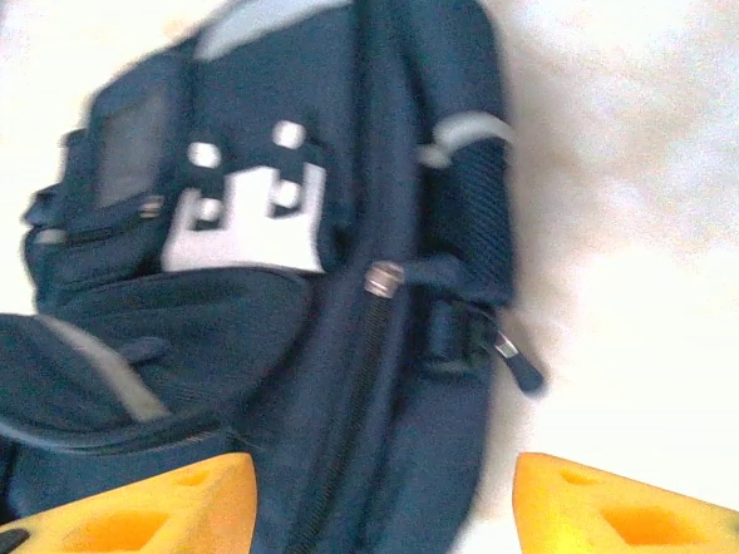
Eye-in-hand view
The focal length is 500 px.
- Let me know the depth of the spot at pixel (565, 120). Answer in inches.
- About 10.7 inches.
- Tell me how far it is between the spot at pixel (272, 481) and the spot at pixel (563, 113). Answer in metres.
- About 0.241 metres.
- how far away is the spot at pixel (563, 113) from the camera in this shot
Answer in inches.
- About 10.8 inches.
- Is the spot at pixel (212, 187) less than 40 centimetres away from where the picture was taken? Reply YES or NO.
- YES.
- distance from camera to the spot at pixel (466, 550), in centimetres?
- About 25.4 centimetres.
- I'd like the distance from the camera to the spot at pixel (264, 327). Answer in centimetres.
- About 22.0 centimetres.
